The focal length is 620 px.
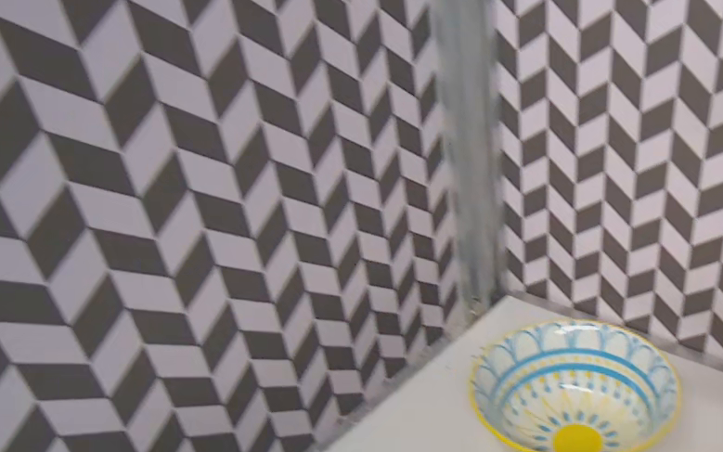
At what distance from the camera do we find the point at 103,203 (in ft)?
1.272

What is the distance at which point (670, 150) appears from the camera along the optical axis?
0.434 metres

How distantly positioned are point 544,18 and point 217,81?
0.741 feet

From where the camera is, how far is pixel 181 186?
1.359ft

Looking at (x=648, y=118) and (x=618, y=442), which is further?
(x=648, y=118)

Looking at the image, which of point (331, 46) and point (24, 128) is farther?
point (331, 46)

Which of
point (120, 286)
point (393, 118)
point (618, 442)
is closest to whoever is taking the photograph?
point (618, 442)

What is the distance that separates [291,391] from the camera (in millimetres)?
486

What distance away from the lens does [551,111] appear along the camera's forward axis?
0.502 m

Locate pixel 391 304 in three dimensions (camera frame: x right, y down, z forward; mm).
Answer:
(26, 62, 546)

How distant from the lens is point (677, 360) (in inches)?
16.26

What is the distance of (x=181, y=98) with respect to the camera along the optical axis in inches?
16.00

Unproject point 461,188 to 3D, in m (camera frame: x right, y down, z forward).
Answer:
(0.087, -0.030, 0.555)

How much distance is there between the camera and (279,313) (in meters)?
0.471

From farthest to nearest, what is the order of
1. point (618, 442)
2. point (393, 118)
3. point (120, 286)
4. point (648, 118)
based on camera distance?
point (393, 118) > point (648, 118) > point (120, 286) > point (618, 442)

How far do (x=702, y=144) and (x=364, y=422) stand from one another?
0.299 m

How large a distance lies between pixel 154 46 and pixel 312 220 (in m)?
0.131

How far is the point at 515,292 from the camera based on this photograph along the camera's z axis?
59.2cm

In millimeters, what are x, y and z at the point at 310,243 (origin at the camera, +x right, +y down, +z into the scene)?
(-30, 14, 481)

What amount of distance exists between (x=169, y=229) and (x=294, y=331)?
109mm

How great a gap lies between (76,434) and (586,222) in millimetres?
368

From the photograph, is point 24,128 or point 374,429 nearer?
point 24,128

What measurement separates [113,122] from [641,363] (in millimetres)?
315
